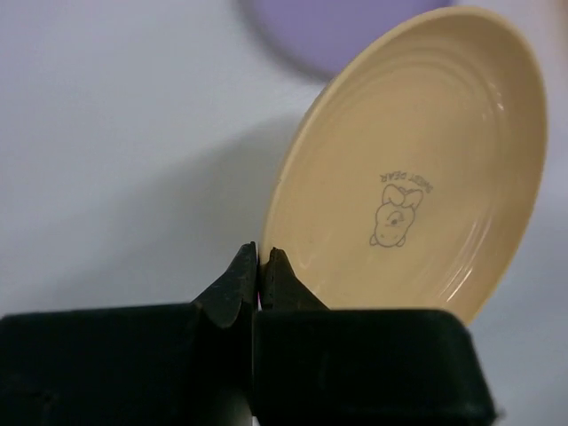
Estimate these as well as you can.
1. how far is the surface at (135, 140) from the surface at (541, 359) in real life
19.4 inches
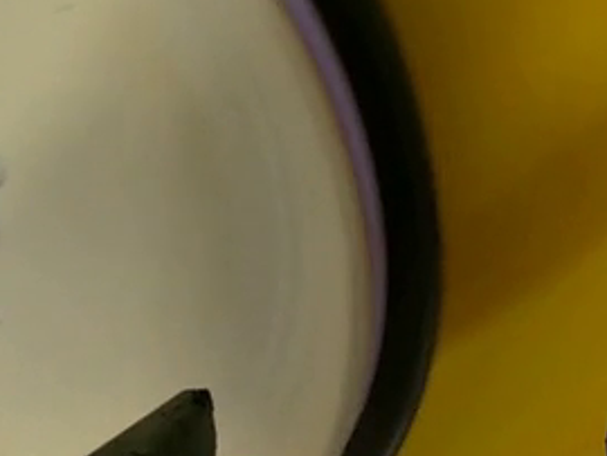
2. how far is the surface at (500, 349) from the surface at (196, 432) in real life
3.6 inches
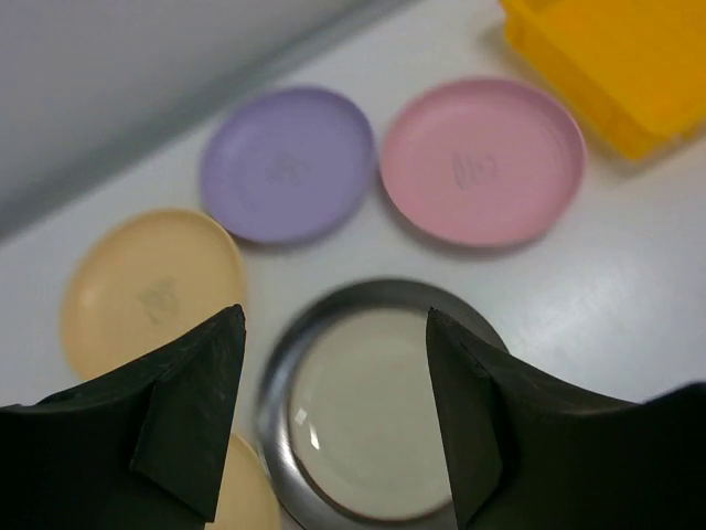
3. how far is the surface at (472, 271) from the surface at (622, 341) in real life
5.5 inches
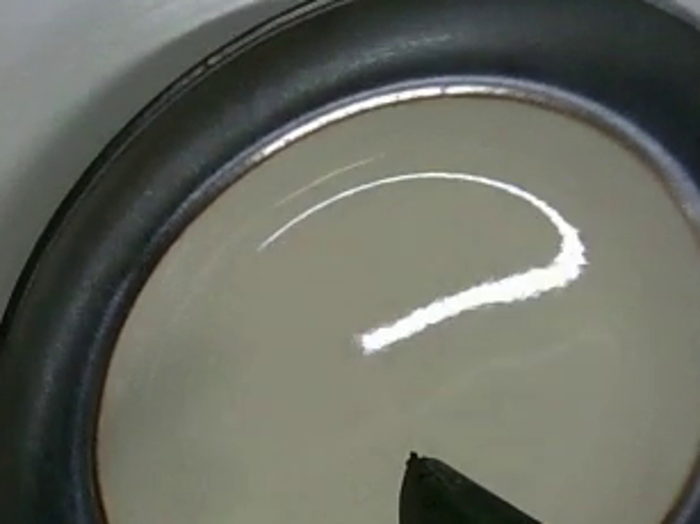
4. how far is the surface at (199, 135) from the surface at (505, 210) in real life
3.4 inches
